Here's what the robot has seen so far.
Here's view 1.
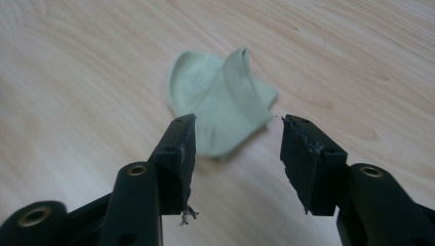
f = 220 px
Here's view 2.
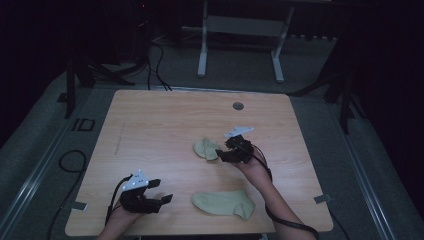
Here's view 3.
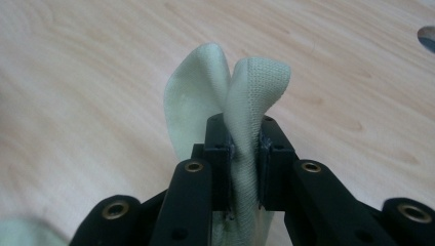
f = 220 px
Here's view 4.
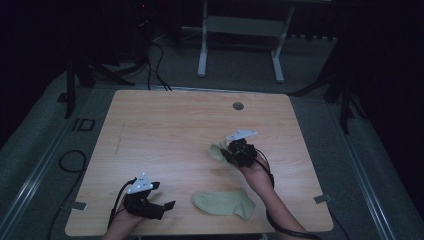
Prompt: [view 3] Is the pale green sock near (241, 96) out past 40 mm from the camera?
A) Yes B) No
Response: A

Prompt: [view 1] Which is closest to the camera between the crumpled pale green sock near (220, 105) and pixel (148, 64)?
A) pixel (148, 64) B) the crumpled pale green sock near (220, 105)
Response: B

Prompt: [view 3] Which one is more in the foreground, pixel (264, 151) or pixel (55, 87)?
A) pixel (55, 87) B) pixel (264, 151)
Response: B

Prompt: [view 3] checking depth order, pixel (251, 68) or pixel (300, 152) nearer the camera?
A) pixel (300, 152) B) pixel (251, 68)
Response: B

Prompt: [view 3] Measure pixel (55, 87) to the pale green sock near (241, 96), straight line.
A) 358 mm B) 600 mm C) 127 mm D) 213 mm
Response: D

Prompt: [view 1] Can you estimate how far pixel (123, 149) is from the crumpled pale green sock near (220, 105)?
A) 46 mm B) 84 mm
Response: B

